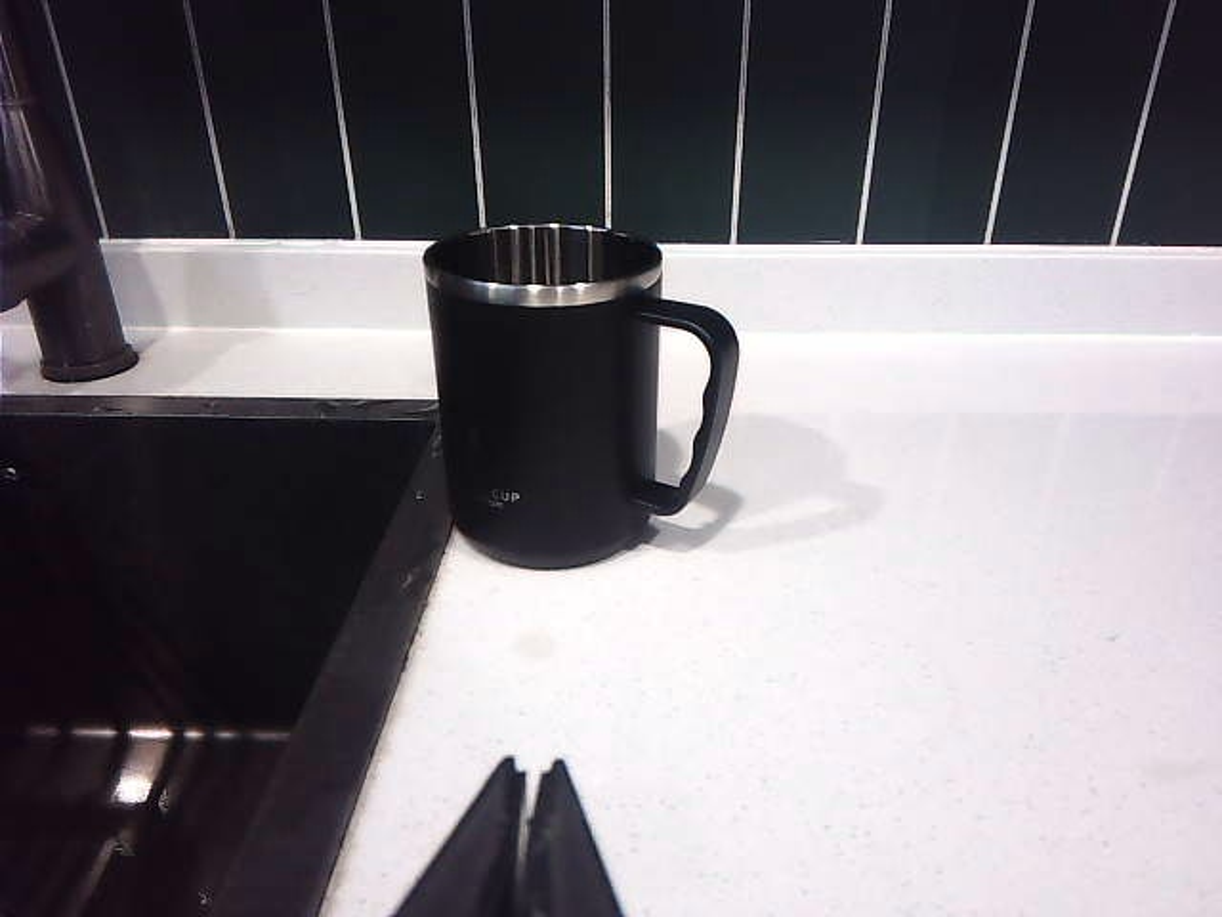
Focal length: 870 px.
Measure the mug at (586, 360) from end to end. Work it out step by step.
Actual size ≈ 12.9 cm
Edge pixels: (573, 225), (605, 554)
Size in pixels = sqrt((605 - 573)^2 + (554 - 225)^2) = 331 px
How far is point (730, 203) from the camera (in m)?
0.53
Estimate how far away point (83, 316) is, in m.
0.47
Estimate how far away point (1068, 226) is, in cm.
52.7
